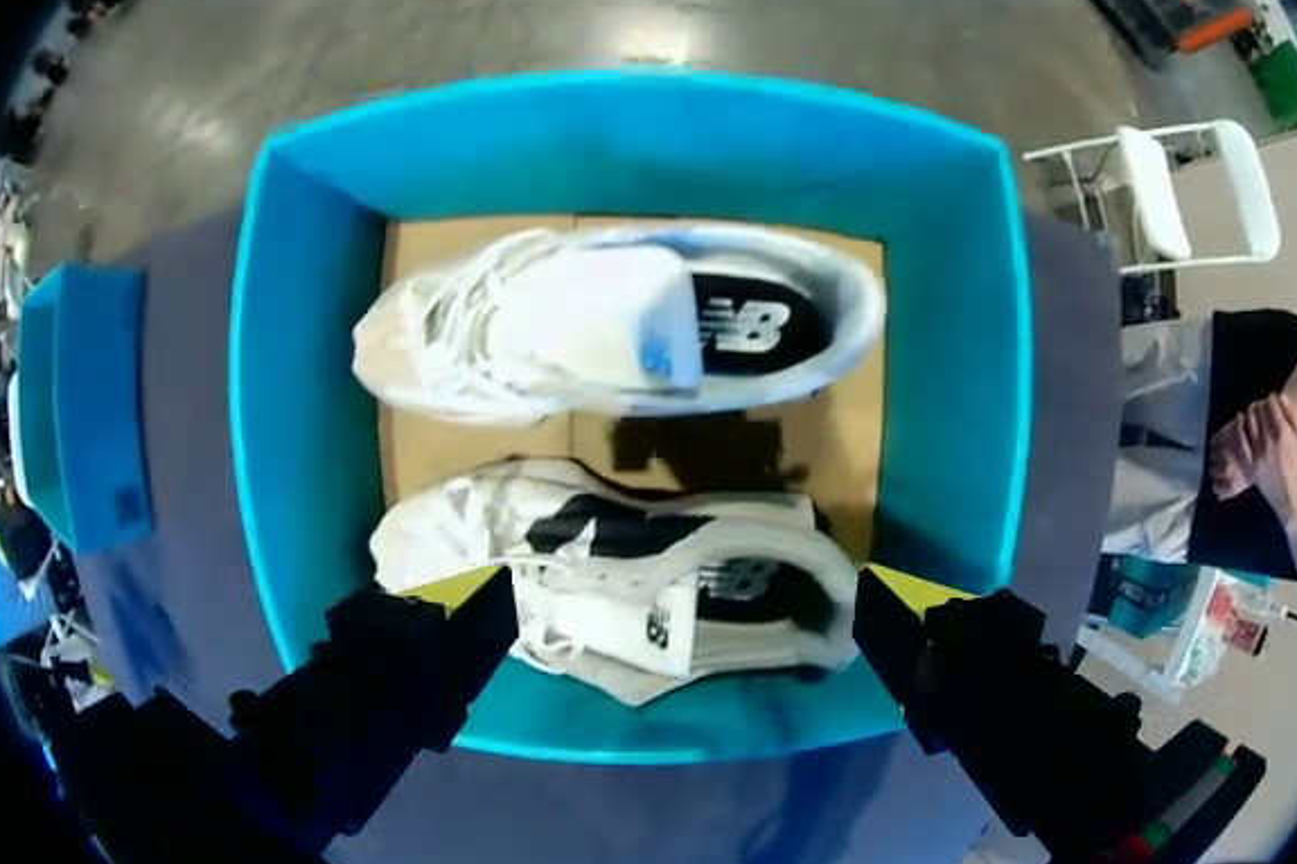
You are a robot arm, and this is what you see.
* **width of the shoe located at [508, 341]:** 0.079 metres
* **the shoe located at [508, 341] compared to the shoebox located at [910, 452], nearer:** the shoe
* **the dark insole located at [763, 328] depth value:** 0.257 metres
